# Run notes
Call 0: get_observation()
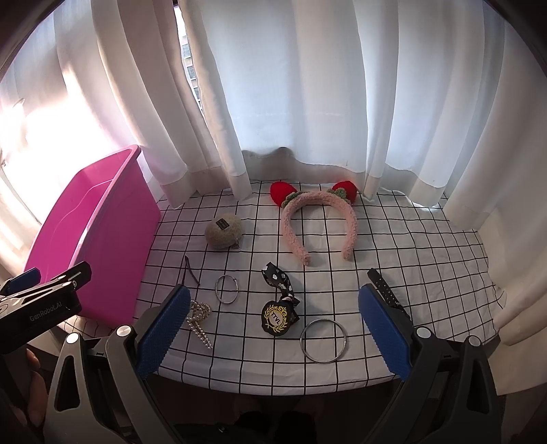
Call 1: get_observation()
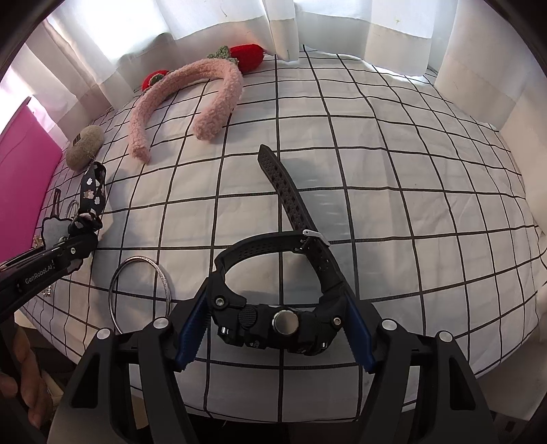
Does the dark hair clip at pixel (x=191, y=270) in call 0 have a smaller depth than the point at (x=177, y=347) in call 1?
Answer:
nope
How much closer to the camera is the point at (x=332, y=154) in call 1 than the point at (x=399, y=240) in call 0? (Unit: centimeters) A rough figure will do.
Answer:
22
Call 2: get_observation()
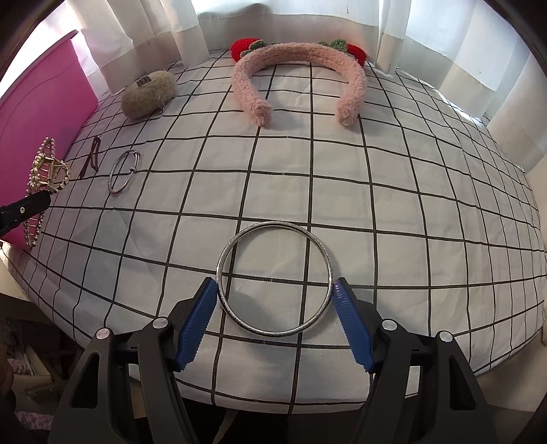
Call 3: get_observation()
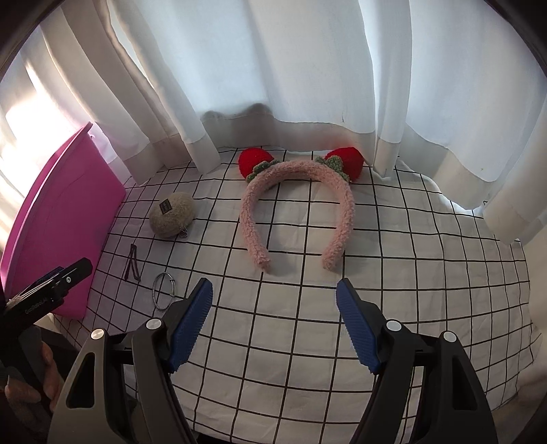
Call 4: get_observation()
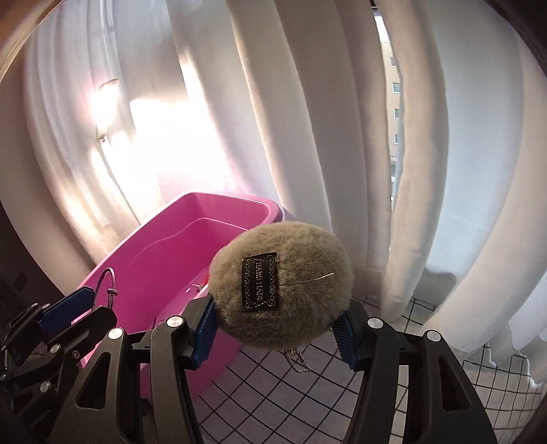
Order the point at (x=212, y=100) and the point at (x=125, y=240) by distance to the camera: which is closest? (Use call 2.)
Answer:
point at (x=125, y=240)
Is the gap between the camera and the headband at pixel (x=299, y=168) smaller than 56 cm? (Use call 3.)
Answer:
yep
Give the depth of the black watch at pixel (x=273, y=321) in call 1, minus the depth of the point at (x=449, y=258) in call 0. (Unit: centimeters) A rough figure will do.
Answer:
-26
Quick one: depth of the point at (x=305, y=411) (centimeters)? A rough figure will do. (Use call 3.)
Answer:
16
